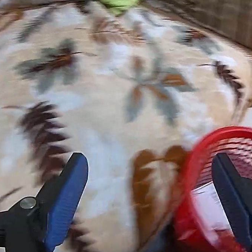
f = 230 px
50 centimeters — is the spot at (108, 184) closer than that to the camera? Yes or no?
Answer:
Yes.
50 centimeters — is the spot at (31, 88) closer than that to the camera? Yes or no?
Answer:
Yes.
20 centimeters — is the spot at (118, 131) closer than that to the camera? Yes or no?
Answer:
No.
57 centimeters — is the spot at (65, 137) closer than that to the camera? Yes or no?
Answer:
Yes.
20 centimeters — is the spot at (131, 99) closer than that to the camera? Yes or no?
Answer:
No.
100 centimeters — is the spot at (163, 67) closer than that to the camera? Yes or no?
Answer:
Yes.
